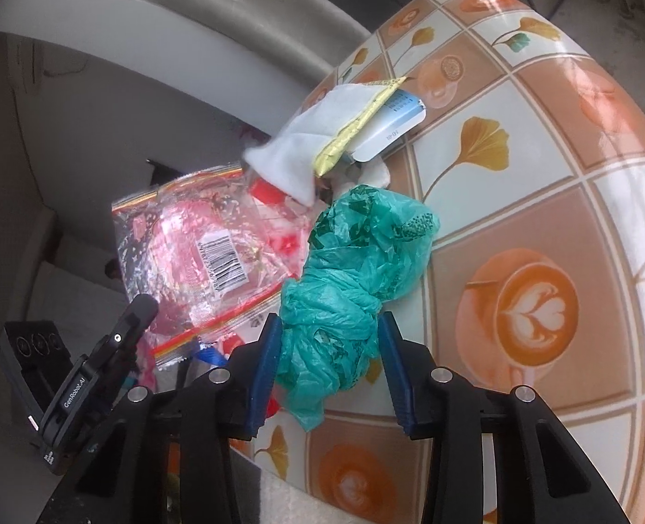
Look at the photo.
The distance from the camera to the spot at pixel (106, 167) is 1.764 meters.
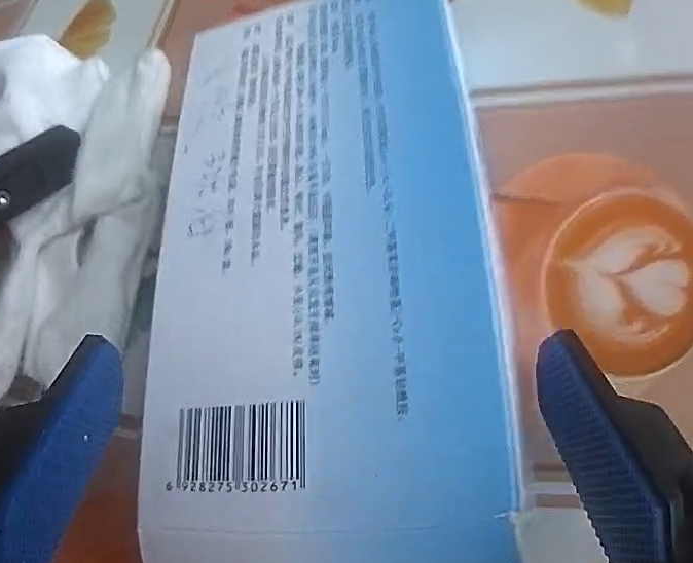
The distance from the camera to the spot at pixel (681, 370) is 0.106 meters.
